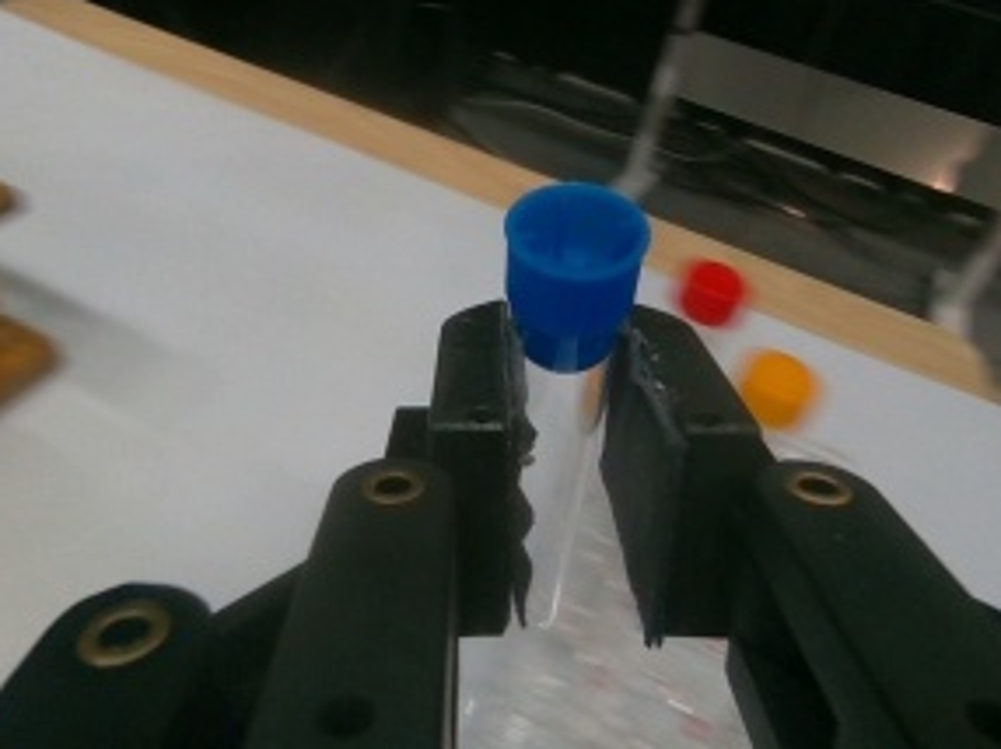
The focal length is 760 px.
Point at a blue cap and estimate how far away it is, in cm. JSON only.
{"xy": [575, 229], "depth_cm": 7.6}
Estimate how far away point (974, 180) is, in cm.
151.6
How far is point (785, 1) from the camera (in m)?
1.801
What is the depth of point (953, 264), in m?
1.813
